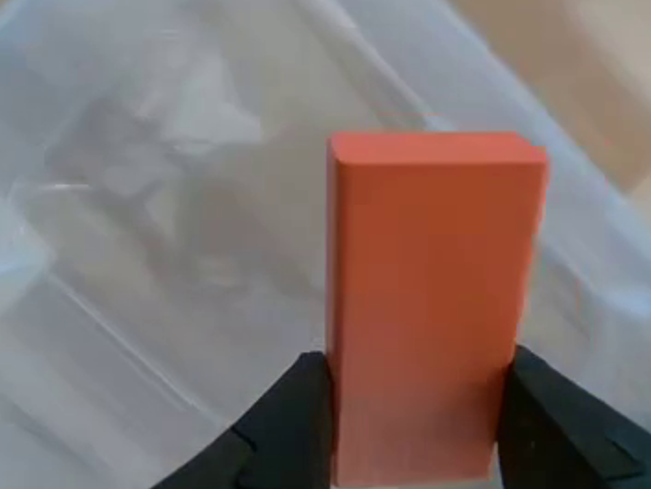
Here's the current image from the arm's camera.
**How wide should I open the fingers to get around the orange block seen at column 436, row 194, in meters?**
Somewhere near 0.030 meters.

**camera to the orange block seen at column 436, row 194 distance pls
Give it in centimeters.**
8.3 centimeters.

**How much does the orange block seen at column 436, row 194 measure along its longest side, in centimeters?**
It comes to about 5.9 centimeters.

